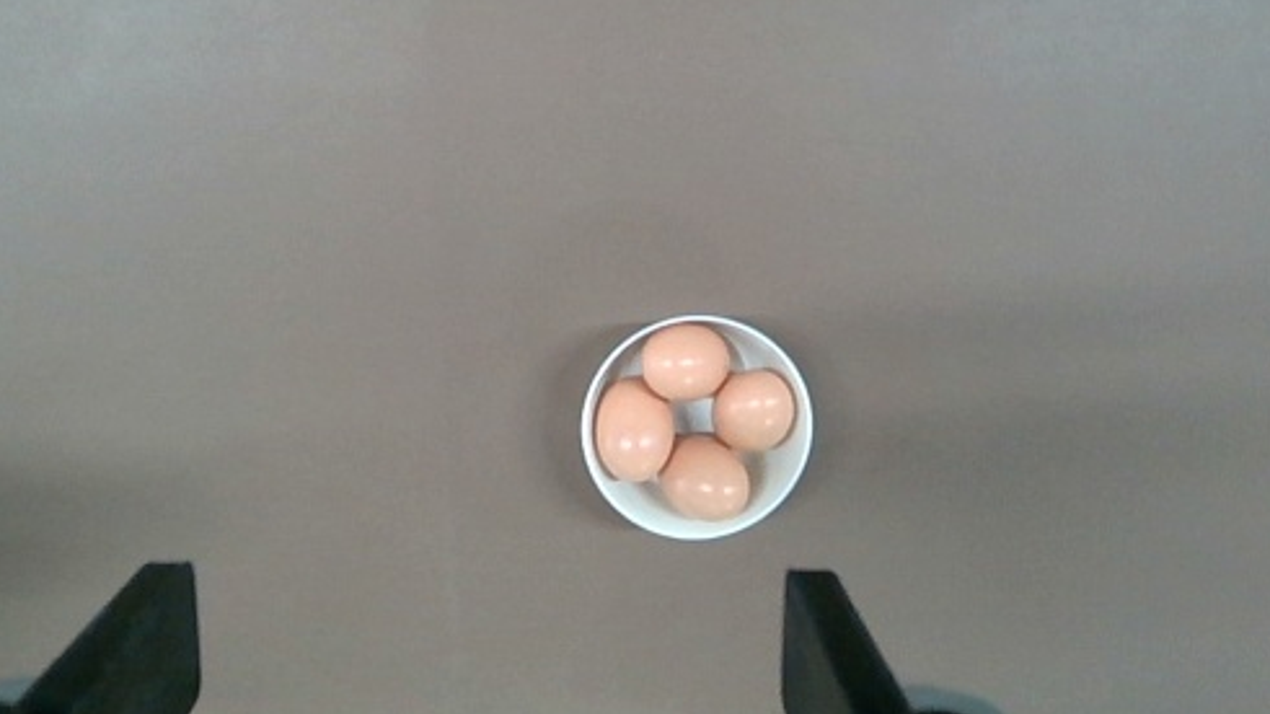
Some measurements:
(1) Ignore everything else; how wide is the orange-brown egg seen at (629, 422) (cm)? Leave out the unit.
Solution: 4.0
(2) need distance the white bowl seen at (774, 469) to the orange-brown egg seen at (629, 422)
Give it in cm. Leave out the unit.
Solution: 8.4
